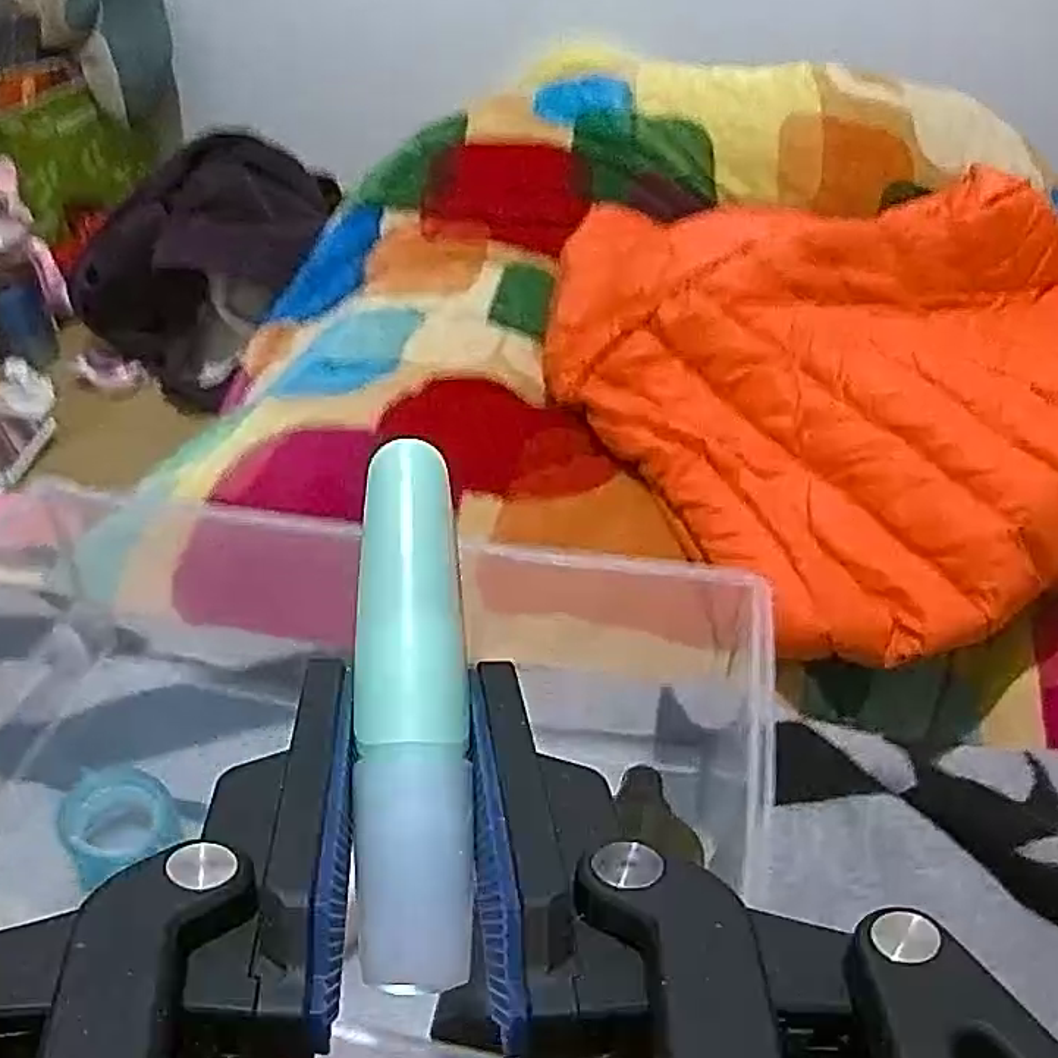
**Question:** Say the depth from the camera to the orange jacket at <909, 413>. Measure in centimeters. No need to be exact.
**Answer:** Roughly 45 cm from the viewpoint.

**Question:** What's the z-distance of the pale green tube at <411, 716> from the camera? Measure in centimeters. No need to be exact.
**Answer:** Close to 11 cm.

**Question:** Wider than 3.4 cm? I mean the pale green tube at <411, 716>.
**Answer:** Nope

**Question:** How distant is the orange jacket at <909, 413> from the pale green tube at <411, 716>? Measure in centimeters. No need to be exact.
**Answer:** They're about 45 cm apart.

